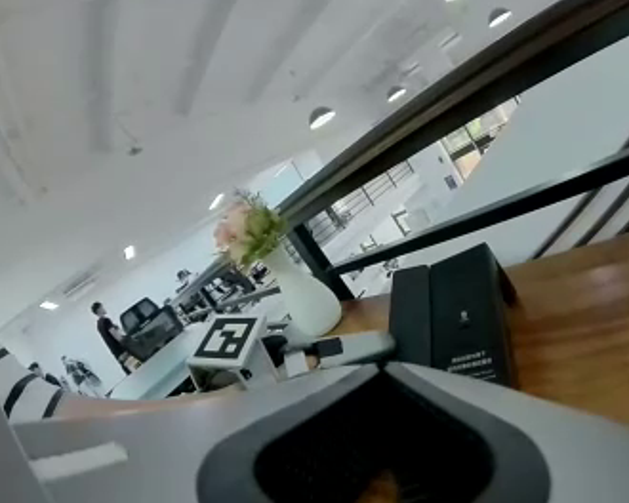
[INFO] farther from lens, the spot at [466, 284] or the spot at [319, 27]: The spot at [319, 27].
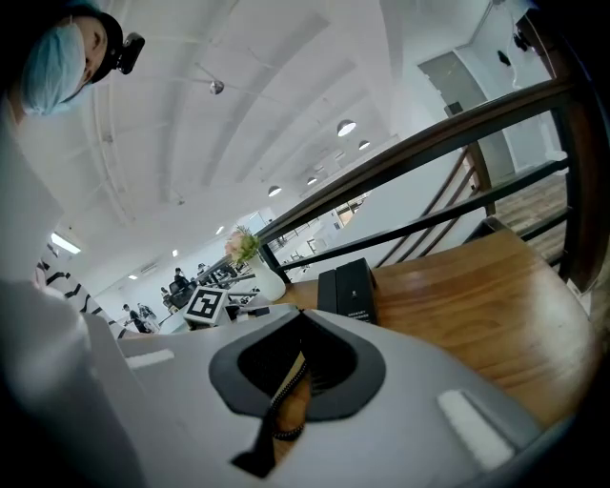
[INFO] farther from lens, the spot at [298, 127] or the spot at [235, 317]: The spot at [298, 127].
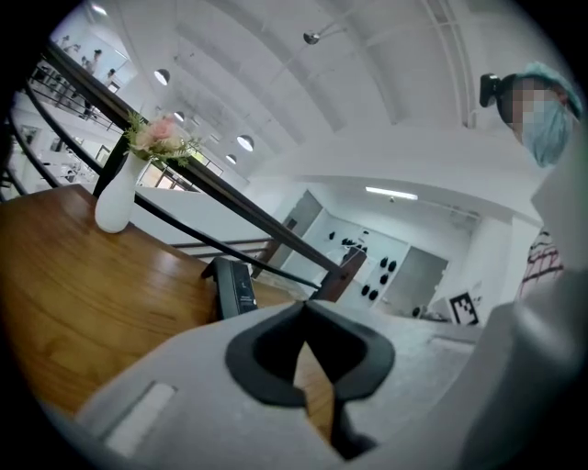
[INFO] farther from lens, the spot at [260, 244] or the spot at [170, 231]: The spot at [260, 244].
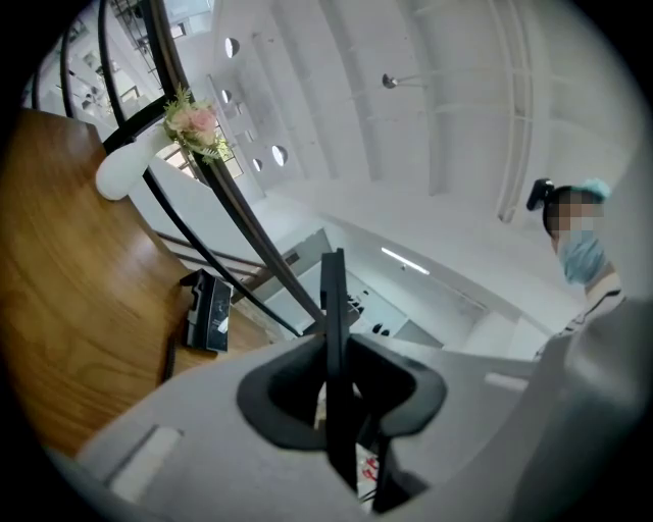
[INFO] farther from lens, the spot at [383, 228] or the spot at [350, 262]: The spot at [350, 262].
